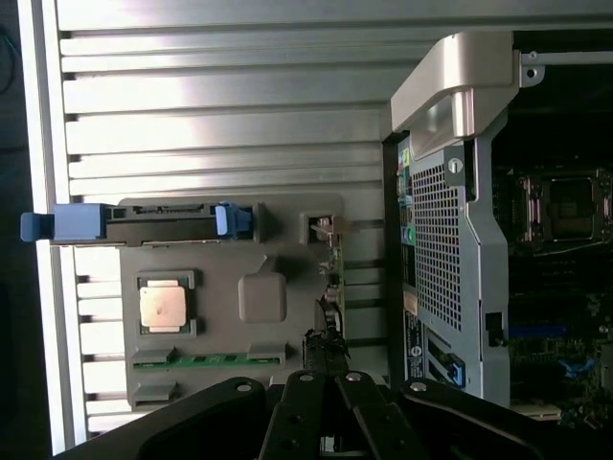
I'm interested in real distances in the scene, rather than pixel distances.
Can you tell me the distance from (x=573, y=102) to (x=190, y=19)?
0.363 meters

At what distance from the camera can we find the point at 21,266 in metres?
1.250

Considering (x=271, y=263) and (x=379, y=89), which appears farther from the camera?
(x=379, y=89)

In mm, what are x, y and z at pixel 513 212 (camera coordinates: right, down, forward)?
(201, -21, 363)

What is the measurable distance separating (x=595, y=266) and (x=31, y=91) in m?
0.581

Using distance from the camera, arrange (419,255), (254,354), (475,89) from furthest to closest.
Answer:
(254,354) > (419,255) > (475,89)

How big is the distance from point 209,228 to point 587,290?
36.8 cm

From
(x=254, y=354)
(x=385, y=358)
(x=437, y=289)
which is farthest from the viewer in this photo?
(x=385, y=358)

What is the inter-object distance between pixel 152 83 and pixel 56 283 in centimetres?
22.1

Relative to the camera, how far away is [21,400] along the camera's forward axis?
126.5cm

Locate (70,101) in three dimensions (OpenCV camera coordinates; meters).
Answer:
(-0.233, -0.132, 0.370)

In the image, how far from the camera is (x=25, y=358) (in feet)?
4.151

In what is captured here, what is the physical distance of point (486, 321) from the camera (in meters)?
0.214

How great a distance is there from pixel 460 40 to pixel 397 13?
0.643ft

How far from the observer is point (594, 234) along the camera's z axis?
36.3 centimetres

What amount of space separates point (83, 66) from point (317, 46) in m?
0.232

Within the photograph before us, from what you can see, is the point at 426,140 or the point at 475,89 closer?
the point at 475,89

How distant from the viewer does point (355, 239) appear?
37.8 centimetres

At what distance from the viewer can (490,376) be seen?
0.214 m

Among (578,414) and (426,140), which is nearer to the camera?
(426,140)

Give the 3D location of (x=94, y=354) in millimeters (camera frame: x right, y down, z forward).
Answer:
(-214, 121, 378)

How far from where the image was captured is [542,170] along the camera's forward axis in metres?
0.361

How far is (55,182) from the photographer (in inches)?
14.77
